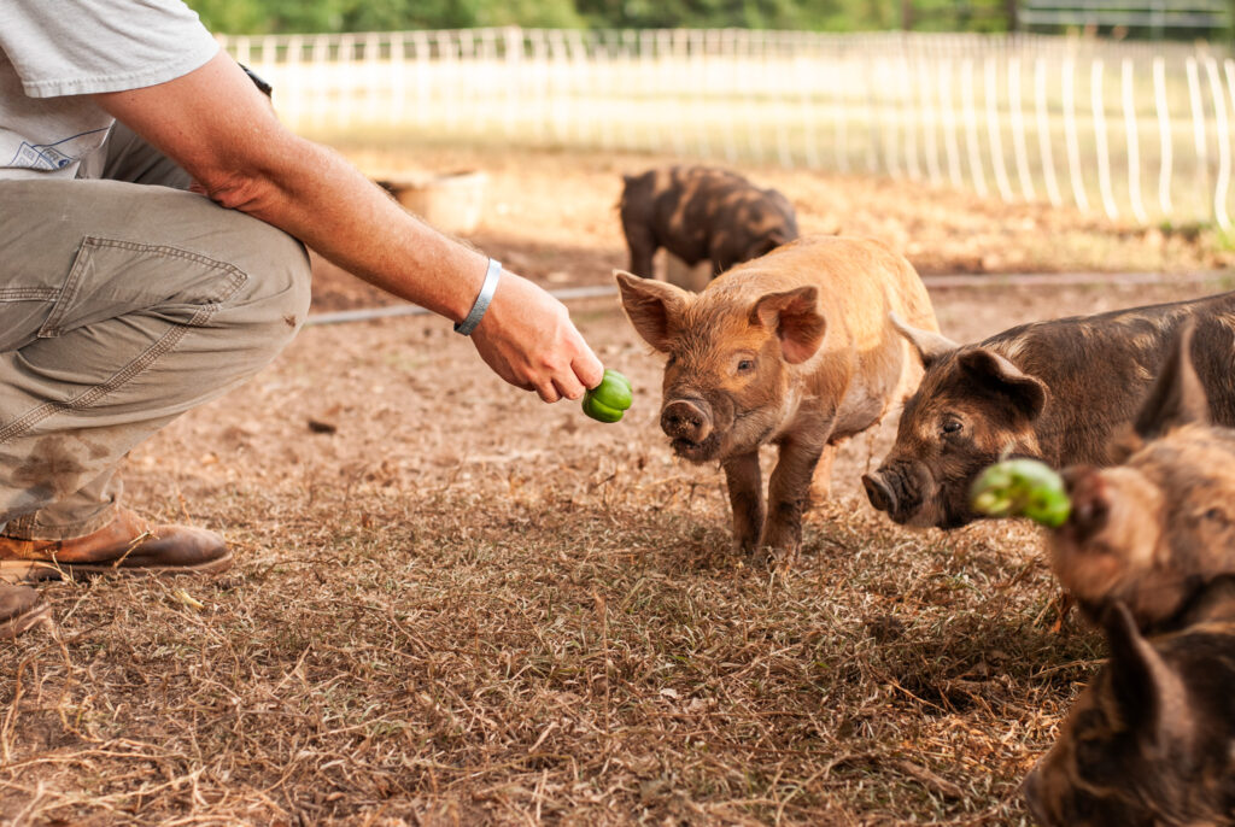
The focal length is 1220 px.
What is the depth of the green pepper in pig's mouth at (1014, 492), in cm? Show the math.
Endpoints: (971, 486), (1071, 505)
Actual size ≈ 13.4 cm
Size in pixels = √((1071 − 971)² + (505 − 486)²) = 102 px
Distance = focal length × actual size / size in pixels = 1220 × 13.4 / 102 = 160.3 cm
